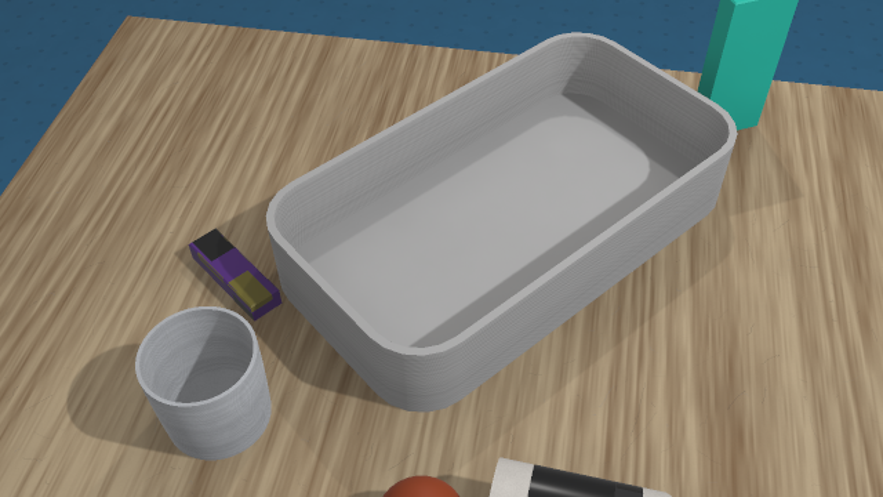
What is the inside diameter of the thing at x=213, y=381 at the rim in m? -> About 0.050 m.
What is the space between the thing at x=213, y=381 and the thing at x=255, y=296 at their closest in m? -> About 0.030 m.
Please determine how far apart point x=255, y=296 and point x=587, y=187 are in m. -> About 0.203 m.
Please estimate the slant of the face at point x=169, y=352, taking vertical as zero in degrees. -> About 1°.
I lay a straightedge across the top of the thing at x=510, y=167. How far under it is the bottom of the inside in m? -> About 0.045 m.
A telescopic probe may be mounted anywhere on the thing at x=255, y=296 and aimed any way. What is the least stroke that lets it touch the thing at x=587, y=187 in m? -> About 0.004 m.
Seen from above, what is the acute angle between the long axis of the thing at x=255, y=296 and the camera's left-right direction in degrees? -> About 48°.
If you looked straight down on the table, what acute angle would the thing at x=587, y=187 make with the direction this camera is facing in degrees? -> About 51°.
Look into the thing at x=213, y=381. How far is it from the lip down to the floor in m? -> About 0.048 m.
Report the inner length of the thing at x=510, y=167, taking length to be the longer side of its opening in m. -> About 0.241 m.
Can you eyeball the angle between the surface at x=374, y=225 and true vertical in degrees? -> About 90°.
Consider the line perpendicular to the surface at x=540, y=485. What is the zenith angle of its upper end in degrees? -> About 13°.
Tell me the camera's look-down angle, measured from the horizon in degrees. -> About 49°.
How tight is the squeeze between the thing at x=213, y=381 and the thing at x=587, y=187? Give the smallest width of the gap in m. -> About 0.038 m.
